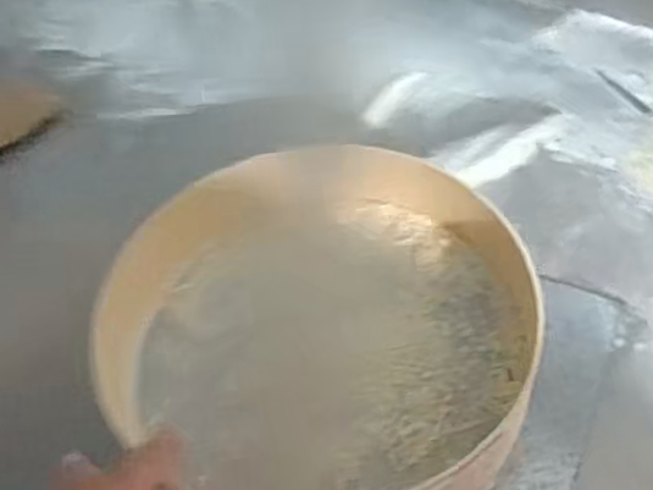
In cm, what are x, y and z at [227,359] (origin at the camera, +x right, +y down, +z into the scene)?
(-7.2, 8.4, 61.8)

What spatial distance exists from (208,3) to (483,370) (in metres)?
0.520

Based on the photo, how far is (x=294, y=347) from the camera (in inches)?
24.35

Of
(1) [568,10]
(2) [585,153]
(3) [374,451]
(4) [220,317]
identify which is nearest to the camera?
(3) [374,451]

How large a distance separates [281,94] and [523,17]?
0.868 ft

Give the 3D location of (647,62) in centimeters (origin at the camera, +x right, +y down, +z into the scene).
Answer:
(31.7, -18.0, 78.7)

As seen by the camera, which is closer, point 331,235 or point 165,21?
point 331,235

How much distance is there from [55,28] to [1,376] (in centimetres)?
38.5

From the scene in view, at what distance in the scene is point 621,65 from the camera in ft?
2.591

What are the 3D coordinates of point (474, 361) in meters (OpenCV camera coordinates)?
(0.109, 0.086, 0.603)

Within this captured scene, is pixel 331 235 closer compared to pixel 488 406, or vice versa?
pixel 488 406

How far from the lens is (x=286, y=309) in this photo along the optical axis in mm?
635

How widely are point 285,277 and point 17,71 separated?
0.391 meters

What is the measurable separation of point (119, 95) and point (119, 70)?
39mm

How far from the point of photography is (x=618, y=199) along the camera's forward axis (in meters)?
0.691

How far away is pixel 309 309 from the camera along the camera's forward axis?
63.4 cm

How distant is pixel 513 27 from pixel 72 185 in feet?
1.497

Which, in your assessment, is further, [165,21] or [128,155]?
[165,21]

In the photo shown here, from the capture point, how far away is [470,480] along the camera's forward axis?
0.556 meters

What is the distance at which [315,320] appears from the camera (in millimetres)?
628

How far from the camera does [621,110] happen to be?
0.749 metres

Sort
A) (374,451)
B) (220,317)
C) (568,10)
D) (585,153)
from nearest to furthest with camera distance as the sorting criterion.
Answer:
(374,451), (220,317), (585,153), (568,10)

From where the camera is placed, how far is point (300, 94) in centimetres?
81.0
